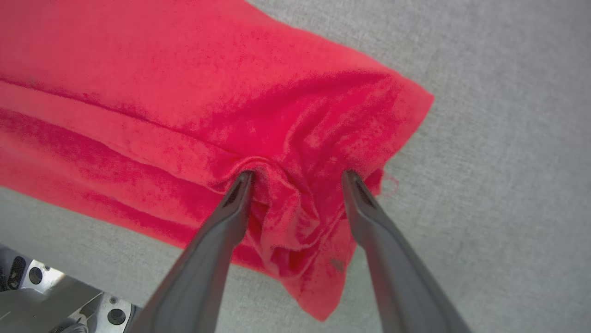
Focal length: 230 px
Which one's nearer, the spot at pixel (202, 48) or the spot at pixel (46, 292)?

the spot at pixel (202, 48)

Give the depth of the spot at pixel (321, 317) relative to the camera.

11.9cm

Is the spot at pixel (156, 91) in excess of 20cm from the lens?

no

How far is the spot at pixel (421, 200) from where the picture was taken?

12.0cm

